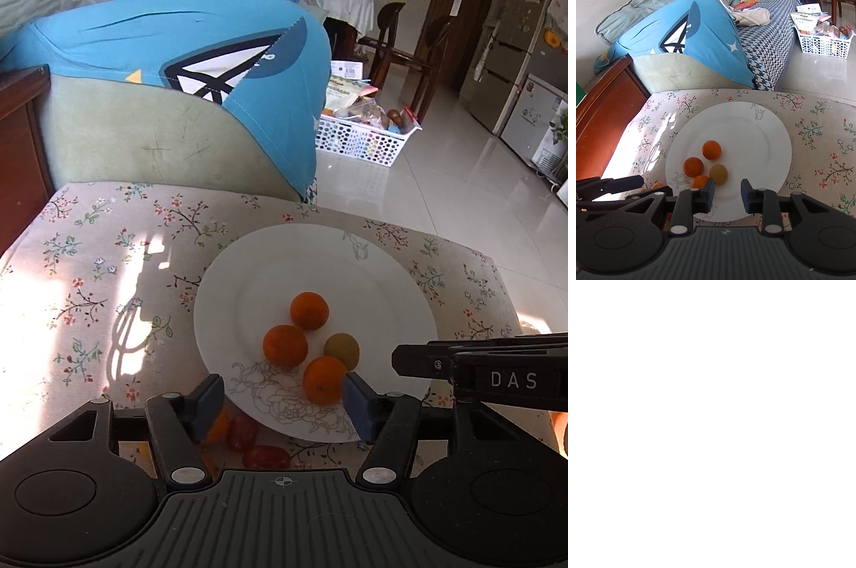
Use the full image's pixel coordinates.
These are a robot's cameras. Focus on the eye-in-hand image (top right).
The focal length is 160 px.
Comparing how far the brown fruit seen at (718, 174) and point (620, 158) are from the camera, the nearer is the brown fruit seen at (718, 174).
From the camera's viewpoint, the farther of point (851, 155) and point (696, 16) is point (696, 16).
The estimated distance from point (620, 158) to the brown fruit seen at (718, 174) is 29.7 centimetres.
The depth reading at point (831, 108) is 22.2 centimetres.
